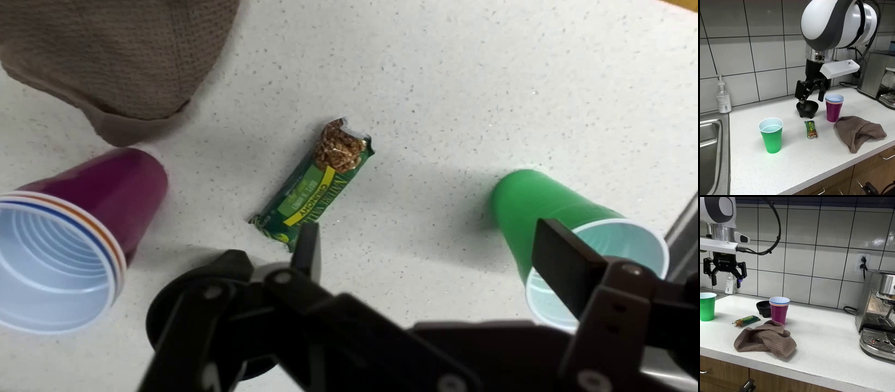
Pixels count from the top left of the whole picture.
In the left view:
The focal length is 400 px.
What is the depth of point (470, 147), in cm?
34.7
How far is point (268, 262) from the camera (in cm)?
39.3
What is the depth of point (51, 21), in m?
0.237
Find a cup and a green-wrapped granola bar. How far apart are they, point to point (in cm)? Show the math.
Cup: pixel (545, 201), depth ≈ 30.3 cm
Green-wrapped granola bar: pixel (316, 185), depth ≈ 32.8 cm
Offset across the image ≈ 17.6 cm
Depth offset = 32.8 - 30.3 = 2.5 cm
Total distance = sqrt(offset across the image^2 + depth offset^2) = sqrt(17.6^2 + 2.5^2) = 17.8 cm
